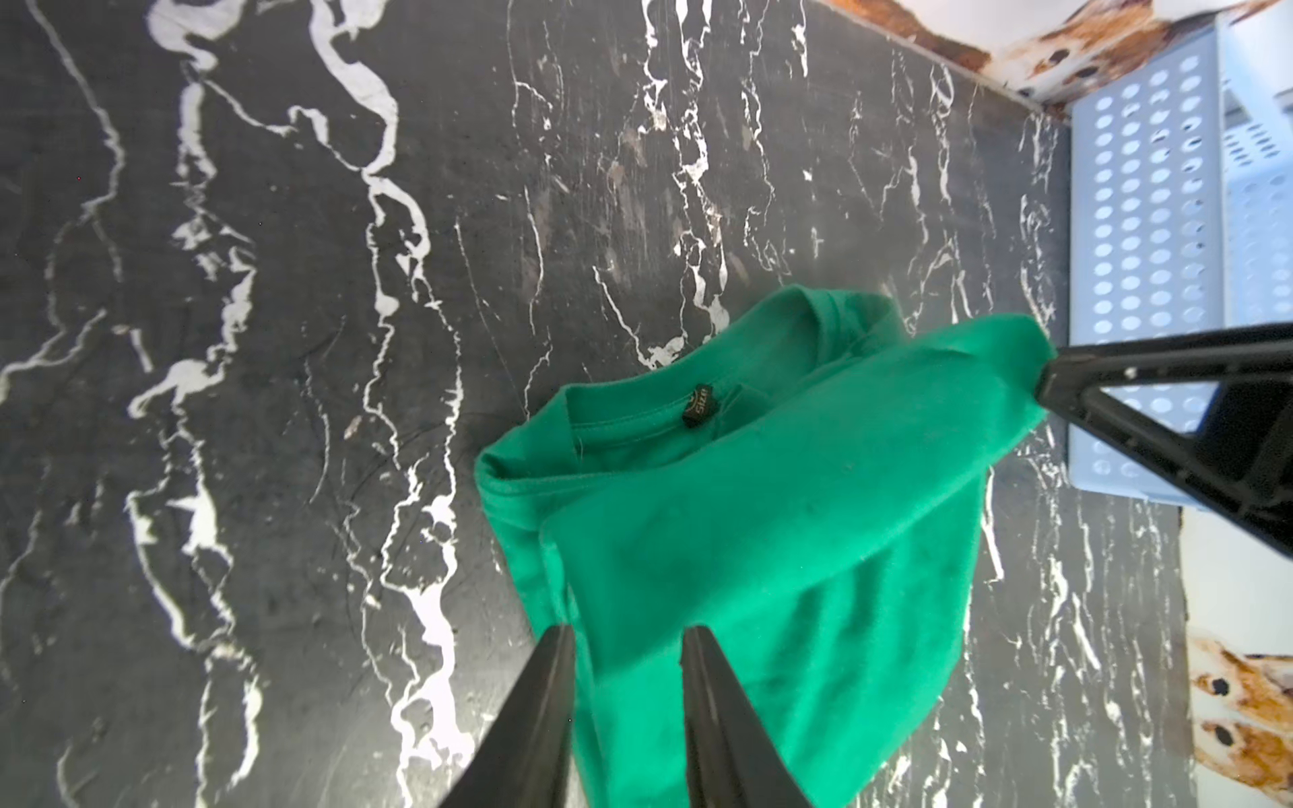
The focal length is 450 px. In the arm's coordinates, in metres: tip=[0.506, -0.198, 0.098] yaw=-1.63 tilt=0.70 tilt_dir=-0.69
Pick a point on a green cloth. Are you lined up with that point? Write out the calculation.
Green cloth: pixel (846, 601)
Spot straight below the gripper: (543, 563)
Offset right in the image ≈ 0.133 m
Offset up in the image ≈ -0.029 m
Image right, in the arm's axes = (cos(yaw), sin(yaw)) = (cos(-1.63), sin(-1.63)) = (-0.059, -0.998)
Image up, in the arm's axes = (-sin(yaw), cos(yaw)) = (0.998, -0.059)
Move = offset right × image right + offset up × image up = 0.133 × (-0.059, -0.998) + (-0.029) × (0.998, -0.059) = (-0.037, -0.131) m
New position = tip + move = (0.506, -0.198) + (-0.037, -0.131) = (0.469, -0.329) m
Length of the move = √((-0.037)² + (-0.131)²) = 0.136 m
Lined up (within 0.02 m)? 0.136 ≥ 0.02, so no
